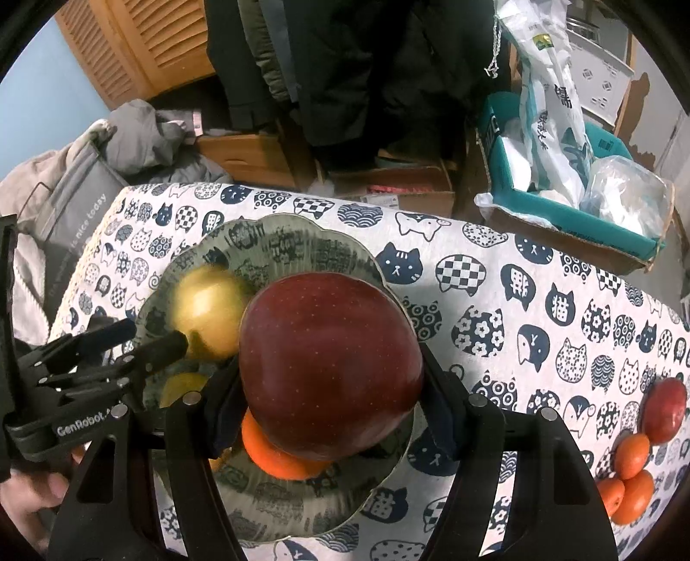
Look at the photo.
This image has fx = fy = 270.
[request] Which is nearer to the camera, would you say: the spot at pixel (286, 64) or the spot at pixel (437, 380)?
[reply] spot at pixel (437, 380)
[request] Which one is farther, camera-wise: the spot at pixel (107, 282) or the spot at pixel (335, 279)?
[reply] spot at pixel (107, 282)
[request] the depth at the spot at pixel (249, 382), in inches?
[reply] 3.1
